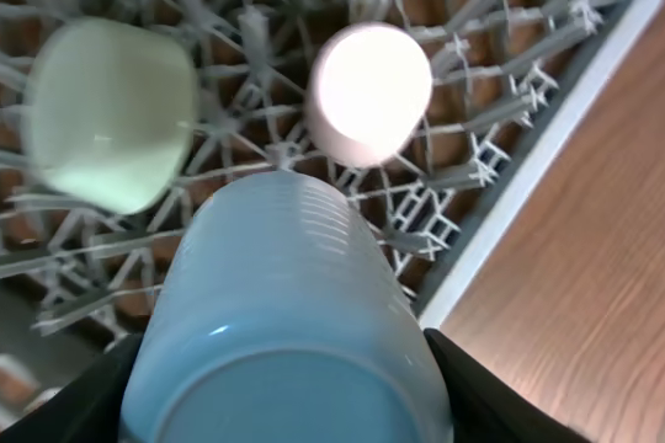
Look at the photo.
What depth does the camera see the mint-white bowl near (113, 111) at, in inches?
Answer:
Along the camera's viewing axis, the mint-white bowl near (113, 111) is 7.9 inches out.
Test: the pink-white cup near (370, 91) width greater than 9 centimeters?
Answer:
nope
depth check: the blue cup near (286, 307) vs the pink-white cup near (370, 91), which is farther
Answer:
Out of the blue cup near (286, 307) and the pink-white cup near (370, 91), the one further from the camera is the pink-white cup.
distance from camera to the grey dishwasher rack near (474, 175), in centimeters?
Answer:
From where the picture was taken, the grey dishwasher rack near (474, 175) is about 29.2 centimeters away.
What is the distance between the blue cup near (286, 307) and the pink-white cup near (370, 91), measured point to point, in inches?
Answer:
distance from the blue cup near (286, 307) to the pink-white cup near (370, 91) is roughly 6.1 inches
